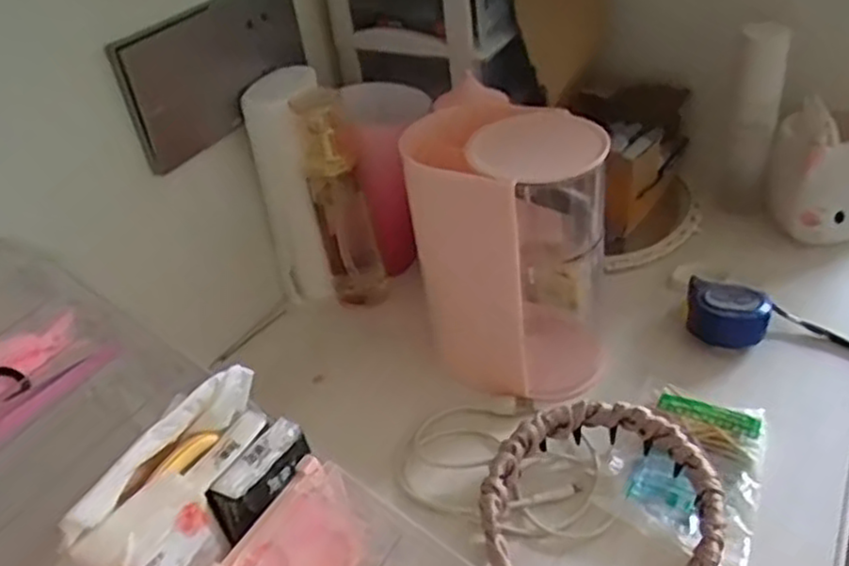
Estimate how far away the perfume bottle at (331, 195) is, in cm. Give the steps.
Edge pixels: (313, 88), (365, 304)
Real span ≈ 17.6 cm
Apparent span = √((365 - 313)² + (304 - 88)²) = 222 px
Focal length ≈ 740 px
Distance = focal length · real span / apparent span = 740 · 17.6 / 222 = 58.7 cm
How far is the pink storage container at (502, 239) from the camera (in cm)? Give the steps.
Edge pixels: (500, 94), (492, 394)
Real span ≈ 20.4 cm
Apparent span = √((500 - 492)² + (394 - 94)²) = 300 px
Distance = focal length · real span / apparent span = 740 · 20.4 / 300 = 50.3 cm
